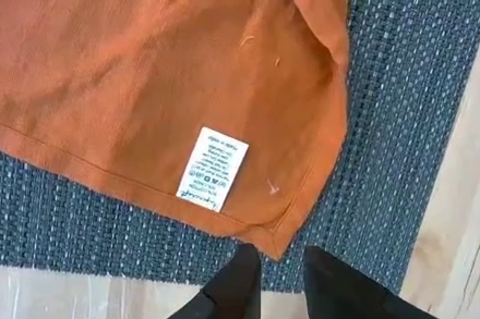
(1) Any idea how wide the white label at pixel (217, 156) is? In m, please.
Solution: 0.026 m
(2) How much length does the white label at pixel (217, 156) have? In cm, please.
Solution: 4.0 cm
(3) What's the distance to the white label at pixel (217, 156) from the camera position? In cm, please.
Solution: 18.8 cm
